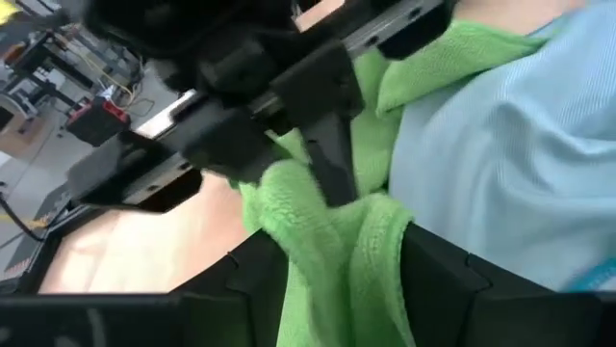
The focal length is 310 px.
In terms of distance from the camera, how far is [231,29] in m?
0.115

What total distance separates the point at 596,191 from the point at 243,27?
16.6cm

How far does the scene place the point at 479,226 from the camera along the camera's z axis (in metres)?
0.159

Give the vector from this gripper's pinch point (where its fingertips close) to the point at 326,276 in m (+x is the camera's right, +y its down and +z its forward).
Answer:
(-0.005, 0.012, -0.013)

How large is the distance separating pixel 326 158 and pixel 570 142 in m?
0.121

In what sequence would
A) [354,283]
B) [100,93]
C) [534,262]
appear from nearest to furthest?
[354,283], [534,262], [100,93]

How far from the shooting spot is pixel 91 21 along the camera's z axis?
0.092m

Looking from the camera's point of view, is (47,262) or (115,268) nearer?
(115,268)

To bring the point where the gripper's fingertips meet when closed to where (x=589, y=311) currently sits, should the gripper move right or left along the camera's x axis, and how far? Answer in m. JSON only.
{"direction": "right", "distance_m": 0.023}

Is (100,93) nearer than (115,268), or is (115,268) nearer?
(115,268)

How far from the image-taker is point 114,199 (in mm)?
140

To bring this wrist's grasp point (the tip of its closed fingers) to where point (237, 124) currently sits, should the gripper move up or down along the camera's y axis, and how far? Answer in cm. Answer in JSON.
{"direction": "up", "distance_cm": 3.8}

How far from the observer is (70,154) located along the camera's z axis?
3.303 meters

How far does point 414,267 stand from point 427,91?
14.6 cm

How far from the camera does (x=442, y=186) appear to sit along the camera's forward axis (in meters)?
0.169

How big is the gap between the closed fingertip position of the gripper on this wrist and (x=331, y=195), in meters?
0.014

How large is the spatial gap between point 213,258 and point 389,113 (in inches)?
7.38

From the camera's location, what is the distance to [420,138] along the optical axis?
18.3cm

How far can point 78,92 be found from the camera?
3309 mm

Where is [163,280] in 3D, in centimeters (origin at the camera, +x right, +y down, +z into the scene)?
(-13.7, 9.7, 28.8)

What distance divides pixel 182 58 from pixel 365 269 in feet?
0.331

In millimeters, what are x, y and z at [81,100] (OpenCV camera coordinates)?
(-2383, -784, 3202)

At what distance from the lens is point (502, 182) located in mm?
158

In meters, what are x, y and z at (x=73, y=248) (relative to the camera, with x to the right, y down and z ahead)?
(-0.327, 0.099, 0.426)

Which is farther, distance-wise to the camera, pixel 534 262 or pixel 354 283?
pixel 534 262

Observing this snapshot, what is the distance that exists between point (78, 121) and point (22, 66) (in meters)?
0.780

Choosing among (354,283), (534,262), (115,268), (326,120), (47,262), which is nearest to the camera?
(354,283)
